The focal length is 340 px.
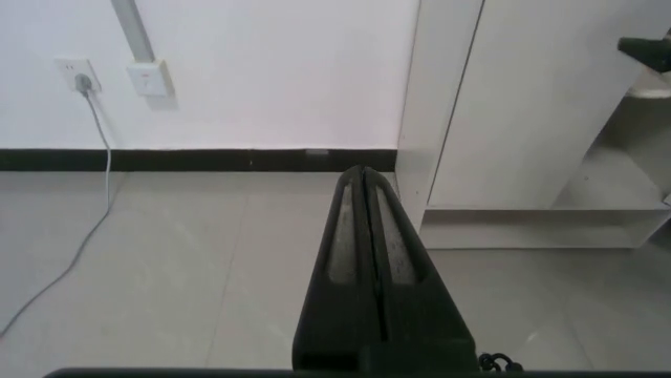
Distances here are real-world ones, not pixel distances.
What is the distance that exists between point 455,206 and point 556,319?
0.287 metres

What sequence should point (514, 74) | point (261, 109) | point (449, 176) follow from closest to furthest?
point (514, 74), point (449, 176), point (261, 109)

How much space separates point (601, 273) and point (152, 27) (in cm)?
102.4

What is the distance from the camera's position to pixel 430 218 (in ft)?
2.468

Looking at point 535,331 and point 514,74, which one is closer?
point 514,74

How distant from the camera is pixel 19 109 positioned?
0.744 m

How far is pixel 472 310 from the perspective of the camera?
0.639 m

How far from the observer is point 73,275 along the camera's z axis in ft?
2.187

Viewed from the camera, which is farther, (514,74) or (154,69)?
(154,69)

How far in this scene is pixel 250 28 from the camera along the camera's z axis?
648 mm

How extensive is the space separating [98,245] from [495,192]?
800 millimetres

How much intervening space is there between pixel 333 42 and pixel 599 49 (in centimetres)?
42.8

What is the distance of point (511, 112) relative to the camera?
491 mm

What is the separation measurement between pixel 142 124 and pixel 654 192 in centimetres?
107.2

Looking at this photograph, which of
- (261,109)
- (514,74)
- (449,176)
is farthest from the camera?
(261,109)

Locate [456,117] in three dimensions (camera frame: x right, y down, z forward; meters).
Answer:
(0.180, -0.109, 0.490)

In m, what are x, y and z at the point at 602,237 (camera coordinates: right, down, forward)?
(0.608, 0.101, 0.753)

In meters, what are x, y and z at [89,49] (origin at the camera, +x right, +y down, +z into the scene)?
(-0.475, -0.280, 0.665)

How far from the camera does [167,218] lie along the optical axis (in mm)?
763

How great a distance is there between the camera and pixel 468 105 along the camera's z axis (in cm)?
47.9

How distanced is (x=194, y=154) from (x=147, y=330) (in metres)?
0.402

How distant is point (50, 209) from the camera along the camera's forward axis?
2.546ft
